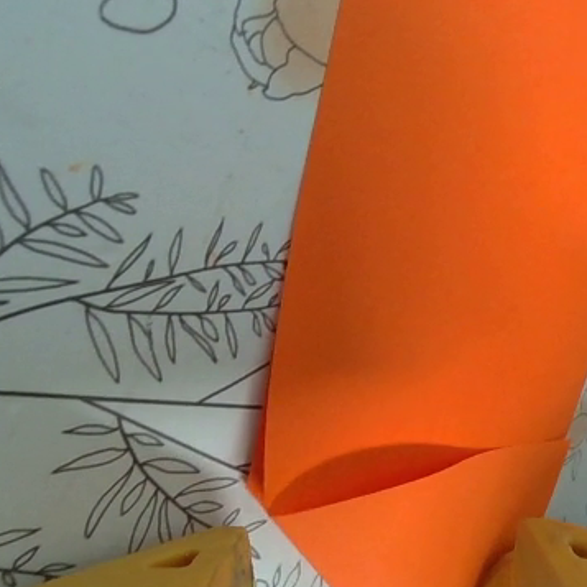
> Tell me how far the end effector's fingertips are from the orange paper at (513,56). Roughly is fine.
About 8 cm straight-line.
